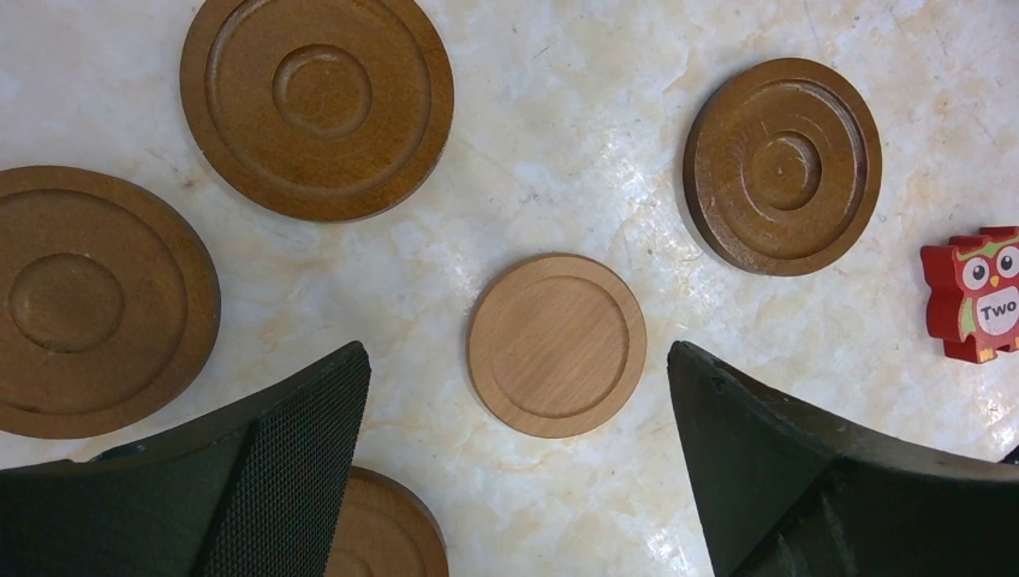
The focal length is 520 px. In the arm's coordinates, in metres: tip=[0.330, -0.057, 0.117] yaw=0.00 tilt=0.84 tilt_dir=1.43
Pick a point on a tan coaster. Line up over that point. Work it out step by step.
Tan coaster: pixel (556, 344)
Spot straight below the gripper: (487, 322)
Gap right in the picture ≈ 0.034 m
Gap up in the picture ≈ -0.011 m
Picture right, in the arm's axes = (cos(yaw), sin(yaw)) = (cos(0.00), sin(0.00)) = (1.000, 0.000)
Picture up, in the arm's axes = (-sin(yaw), cos(yaw)) = (0.000, 1.000)
Move = gap right × picture right + gap up × picture up = 0.034 × (1.000, 0.000) + (-0.011) × (0.000, 1.000) = (0.034, -0.011) m
Target = tip + move = (0.330, -0.057) + (0.034, -0.011) = (0.364, -0.068) m
Distance to move = √(0.034² + (-0.011)²) = 0.036 m
Lined up to begin with (within 0.02 m)? 0.036 ≥ 0.02, so no
